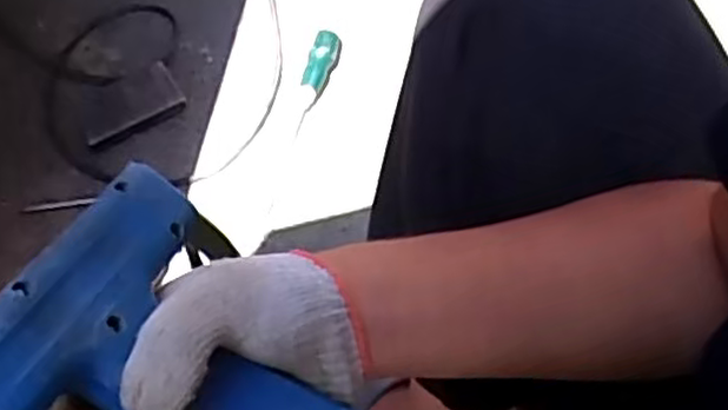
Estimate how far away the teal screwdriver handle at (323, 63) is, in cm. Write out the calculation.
Endpoints: (334, 32), (310, 90)
Actual size ≈ 7.1 cm
Size in pixels = √((334 - 310)² + (90 - 32)²) = 63 px
Focal length ≈ 830 px
Depth = focal length · actual size / size in pixels = 830 · 7.1 / 63 = 93.5 cm
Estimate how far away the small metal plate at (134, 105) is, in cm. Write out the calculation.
Endpoints: (83, 128), (177, 82)
Actual size ≈ 11.4 cm
Size in pixels = √((177 - 83)² + (128 - 82)²) = 105 px
Depth = focal length · actual size / size in pixels = 830 · 11.4 / 105 = 90.1 cm
